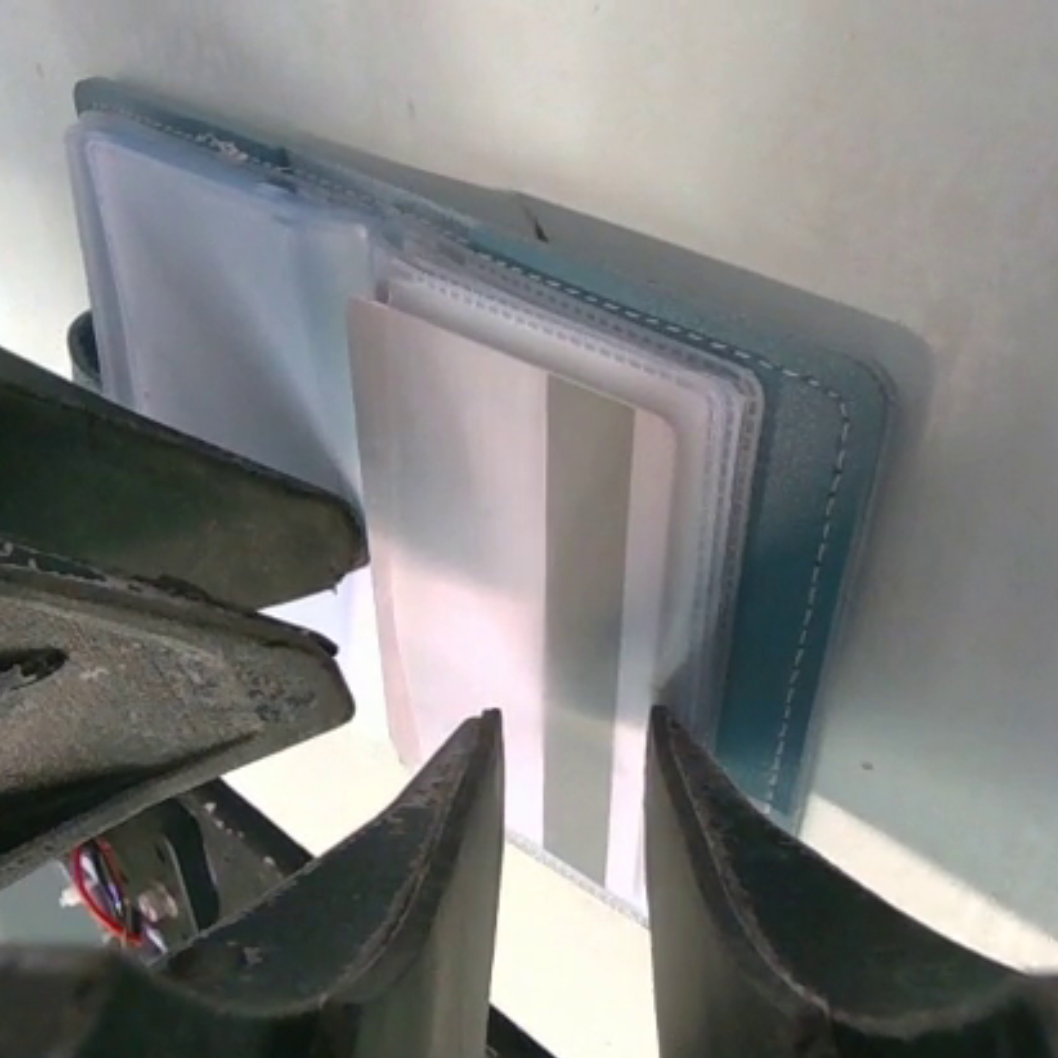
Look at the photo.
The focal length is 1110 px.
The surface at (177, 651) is 51 millimetres above the table.
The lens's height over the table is 100 millimetres.
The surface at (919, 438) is 0 millimetres above the table.
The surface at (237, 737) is 48 millimetres above the table.
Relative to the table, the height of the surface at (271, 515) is 18 millimetres.
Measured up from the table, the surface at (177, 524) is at 29 millimetres.
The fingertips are 17 millimetres off the table.
